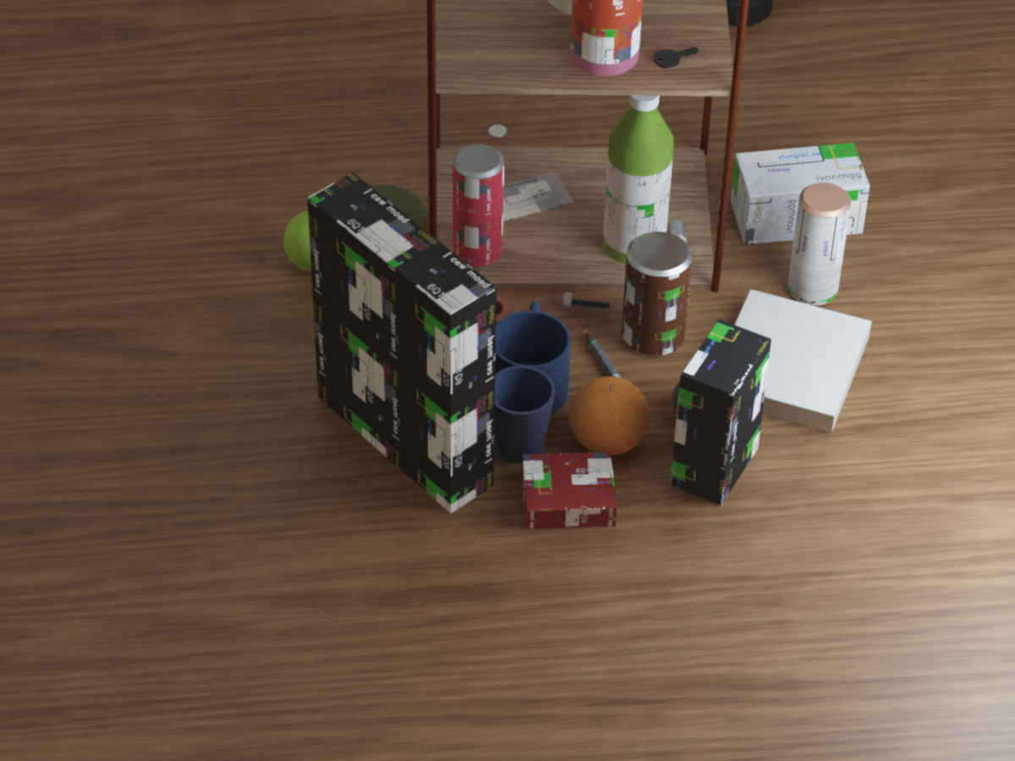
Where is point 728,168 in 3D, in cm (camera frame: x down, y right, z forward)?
(-21.4, 22.3, 261.9)

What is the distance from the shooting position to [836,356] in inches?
104.18

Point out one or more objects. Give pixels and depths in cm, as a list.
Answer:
- bolt [579, 302]: 271.5 cm

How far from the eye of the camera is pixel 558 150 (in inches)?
113.68

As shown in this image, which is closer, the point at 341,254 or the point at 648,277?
the point at 341,254

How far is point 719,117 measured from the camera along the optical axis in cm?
294.1

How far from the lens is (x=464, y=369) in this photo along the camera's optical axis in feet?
7.861

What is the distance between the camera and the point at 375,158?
113.55 inches

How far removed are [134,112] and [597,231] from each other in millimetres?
554

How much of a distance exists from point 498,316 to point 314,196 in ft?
1.062

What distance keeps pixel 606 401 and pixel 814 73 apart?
2.131ft

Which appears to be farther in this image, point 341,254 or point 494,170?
point 494,170

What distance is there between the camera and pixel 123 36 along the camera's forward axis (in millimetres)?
3025

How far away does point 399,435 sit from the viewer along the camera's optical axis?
2.528 meters

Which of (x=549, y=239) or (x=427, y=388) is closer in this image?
(x=427, y=388)

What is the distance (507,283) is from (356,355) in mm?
279

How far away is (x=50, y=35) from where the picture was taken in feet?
9.923

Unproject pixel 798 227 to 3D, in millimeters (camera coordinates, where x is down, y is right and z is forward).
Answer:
(-157, 299, 2672)
